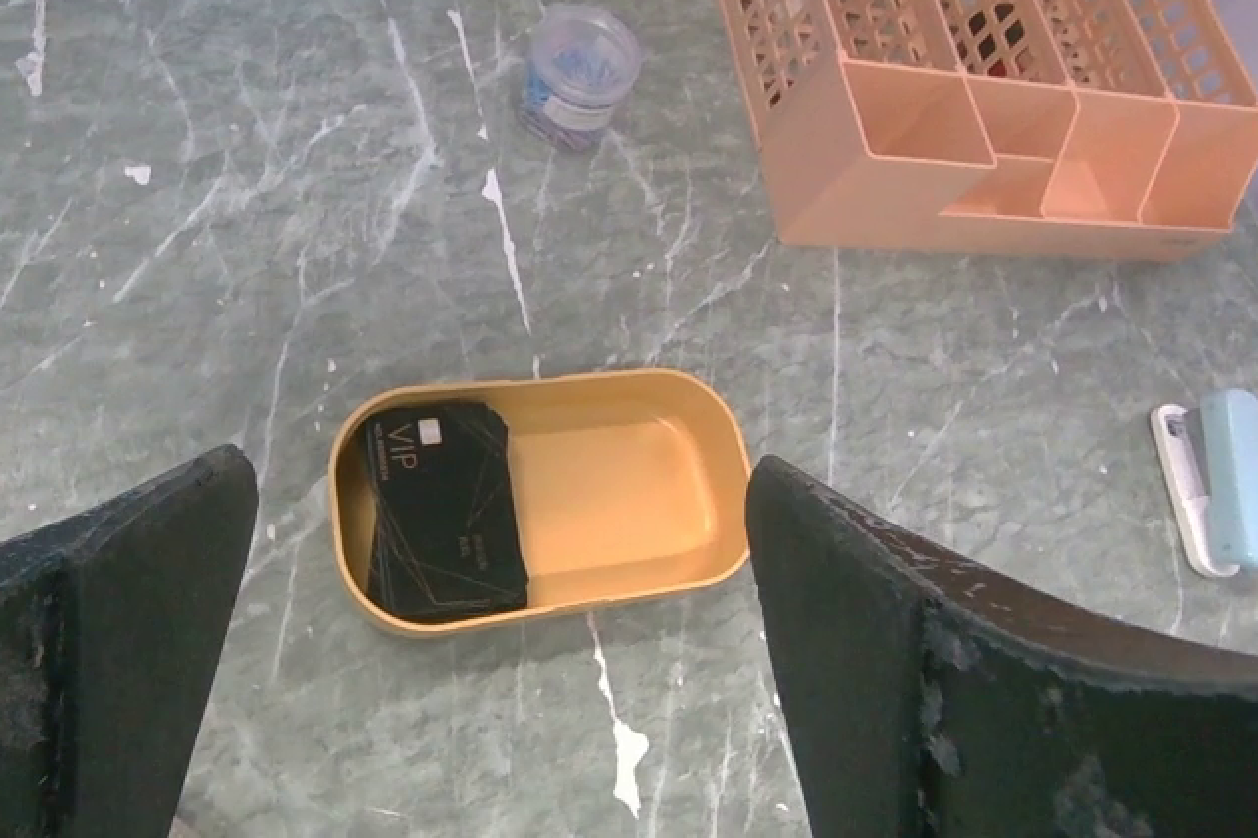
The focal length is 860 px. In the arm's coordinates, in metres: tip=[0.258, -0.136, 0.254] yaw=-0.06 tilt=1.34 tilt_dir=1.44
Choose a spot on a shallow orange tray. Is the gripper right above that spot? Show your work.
Shallow orange tray: pixel (626, 448)
Going straight down, the gripper lands at: (353, 642)
Error right in the image ~ 0.123 m
Error up in the image ~ 0.097 m
Image right, in the arm's axes = (cos(yaw), sin(yaw)) = (cos(-0.06), sin(-0.06)) = (0.998, -0.060)
Image up, in the arm's axes = (-sin(yaw), cos(yaw)) = (0.060, 0.998)
Move = error right * image right + error up * image up = 0.123 * (0.998, -0.060) + 0.097 * (0.060, 0.998) = (0.129, 0.089) m
Goal = tip + move = (0.258, -0.136) + (0.129, 0.089) = (0.387, -0.047) m
Distance to move = sqrt(0.129**2 + 0.089**2) = 0.157 m
Lined up (within 0.02 m)? 0.157 >= 0.02, so no
